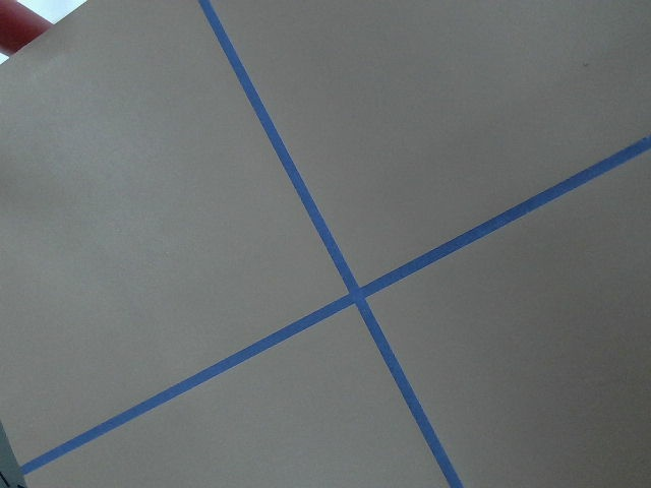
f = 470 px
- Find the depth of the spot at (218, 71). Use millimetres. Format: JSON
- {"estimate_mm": 457}
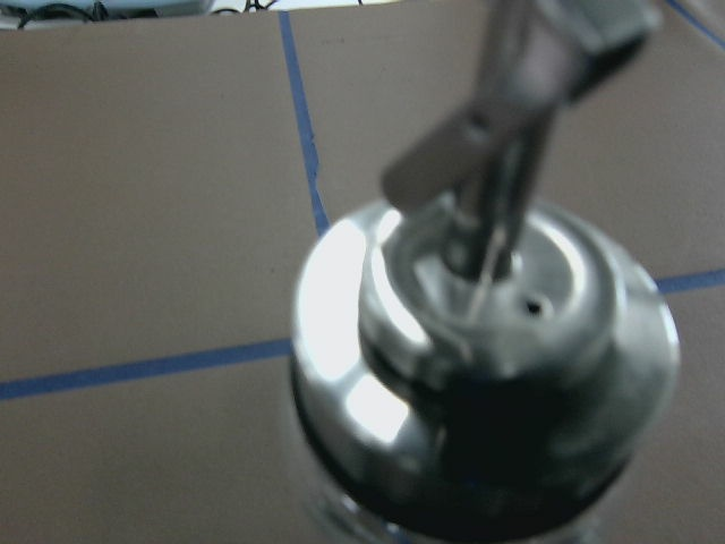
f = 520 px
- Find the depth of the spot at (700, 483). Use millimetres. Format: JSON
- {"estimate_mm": 221}
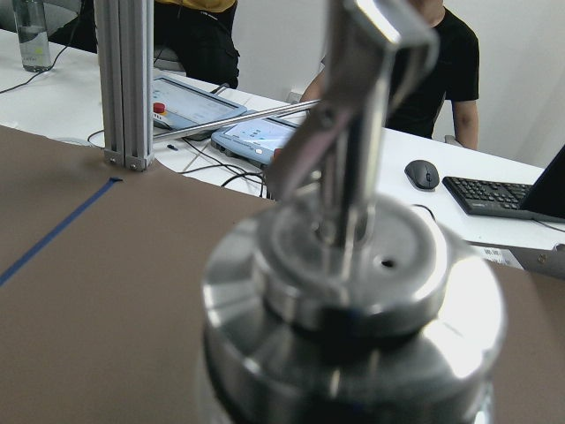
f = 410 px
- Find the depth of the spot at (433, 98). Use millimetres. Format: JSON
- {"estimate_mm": 1486}
